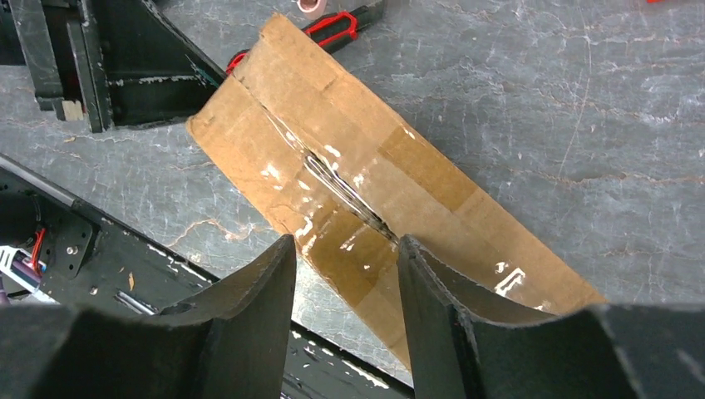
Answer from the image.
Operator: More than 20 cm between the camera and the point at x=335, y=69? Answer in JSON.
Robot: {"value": false}
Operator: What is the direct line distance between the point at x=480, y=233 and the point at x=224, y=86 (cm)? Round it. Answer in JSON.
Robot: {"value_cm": 14}
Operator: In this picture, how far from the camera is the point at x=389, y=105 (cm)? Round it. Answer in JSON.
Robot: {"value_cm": 33}
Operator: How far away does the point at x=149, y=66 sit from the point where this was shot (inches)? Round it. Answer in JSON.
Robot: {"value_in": 7}
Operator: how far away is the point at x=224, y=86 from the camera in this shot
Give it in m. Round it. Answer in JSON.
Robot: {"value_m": 0.18}
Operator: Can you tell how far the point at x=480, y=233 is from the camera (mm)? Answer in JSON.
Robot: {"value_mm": 144}
